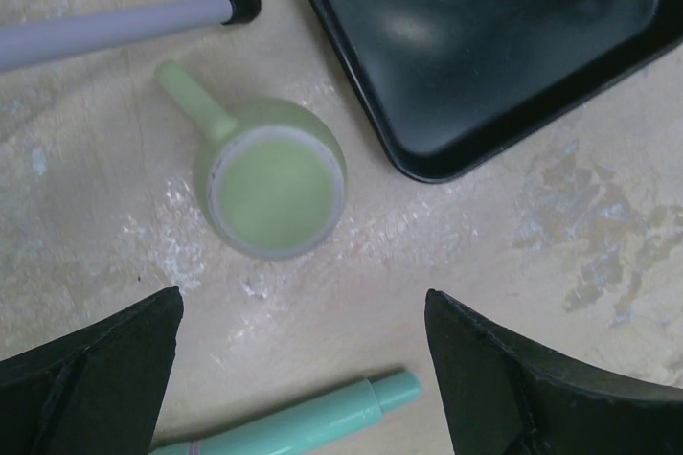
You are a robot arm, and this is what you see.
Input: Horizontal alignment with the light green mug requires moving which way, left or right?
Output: left
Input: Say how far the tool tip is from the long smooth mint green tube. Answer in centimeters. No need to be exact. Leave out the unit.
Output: 19
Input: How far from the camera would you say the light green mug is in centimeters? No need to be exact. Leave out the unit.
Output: 17
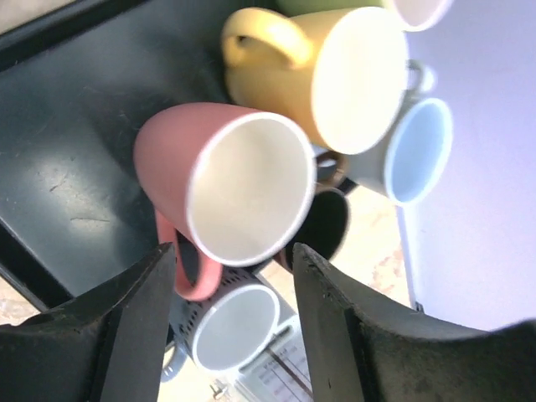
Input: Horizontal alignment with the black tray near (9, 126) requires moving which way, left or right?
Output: left
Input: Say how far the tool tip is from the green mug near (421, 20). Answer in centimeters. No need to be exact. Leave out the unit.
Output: 20
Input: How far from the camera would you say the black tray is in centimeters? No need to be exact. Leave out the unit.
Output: 20
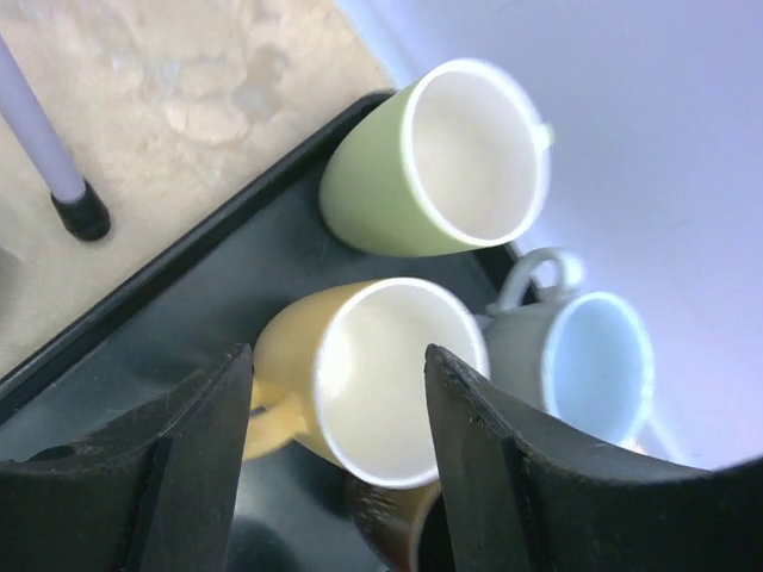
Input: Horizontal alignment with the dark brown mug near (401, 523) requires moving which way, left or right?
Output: right
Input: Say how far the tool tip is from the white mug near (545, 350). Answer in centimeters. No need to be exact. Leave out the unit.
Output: 14
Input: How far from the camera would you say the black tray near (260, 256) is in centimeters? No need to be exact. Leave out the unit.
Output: 28
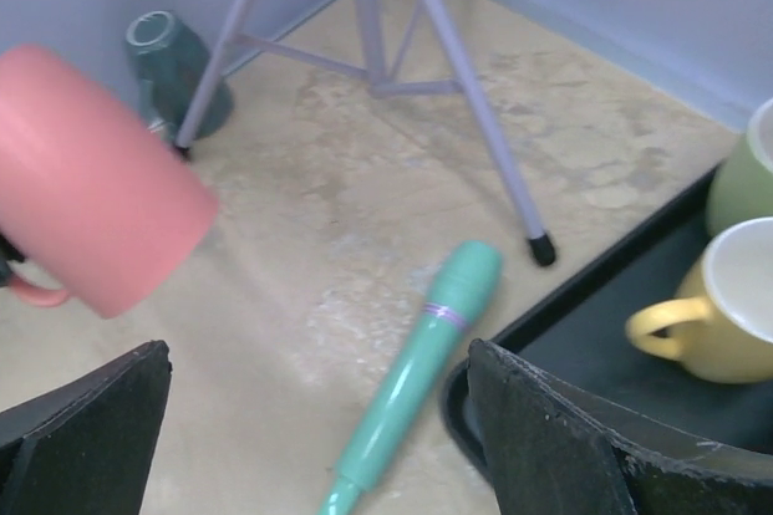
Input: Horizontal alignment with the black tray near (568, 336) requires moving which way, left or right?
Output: right
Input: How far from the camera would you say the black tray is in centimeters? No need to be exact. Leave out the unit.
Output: 40
